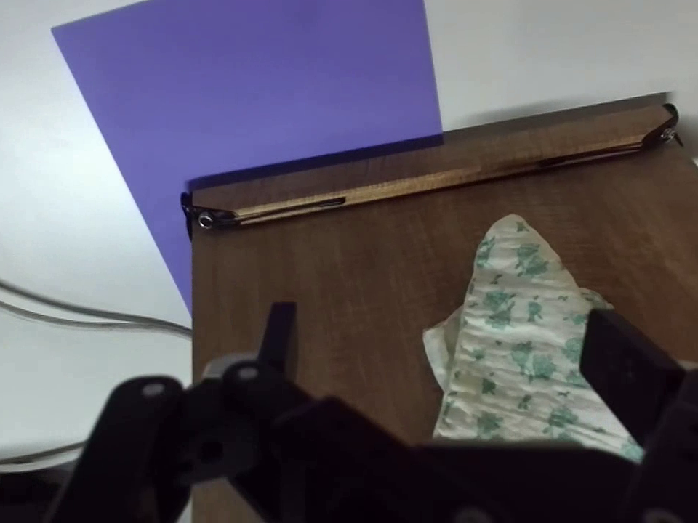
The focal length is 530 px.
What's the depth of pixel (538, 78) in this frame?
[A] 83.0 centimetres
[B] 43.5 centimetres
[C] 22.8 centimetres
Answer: [B]
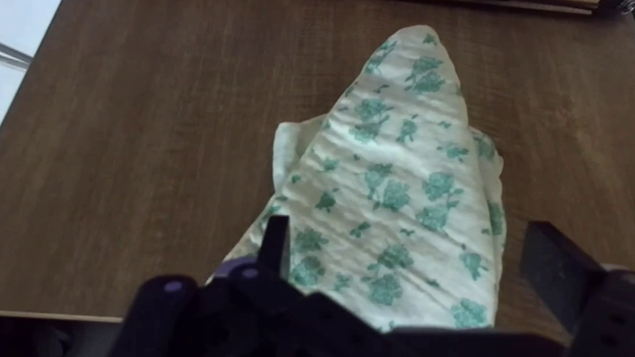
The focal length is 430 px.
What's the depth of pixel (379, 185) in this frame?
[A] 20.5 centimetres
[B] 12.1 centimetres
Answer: [A]
